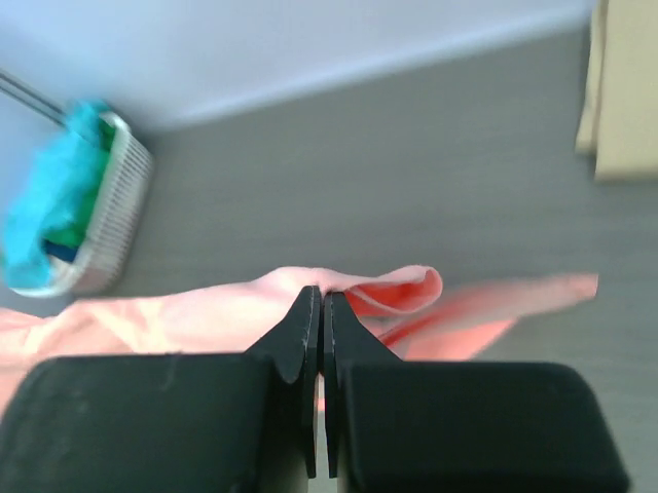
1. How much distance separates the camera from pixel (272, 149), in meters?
Maybe 0.67 meters.
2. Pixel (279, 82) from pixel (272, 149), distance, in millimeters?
Around 122 millimeters.
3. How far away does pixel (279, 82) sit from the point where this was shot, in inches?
27 inches or so.
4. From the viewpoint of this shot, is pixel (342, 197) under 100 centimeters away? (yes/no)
yes
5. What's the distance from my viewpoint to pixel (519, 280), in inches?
I'd say 17 inches.
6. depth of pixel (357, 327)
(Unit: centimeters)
Somewhere near 10 centimeters.
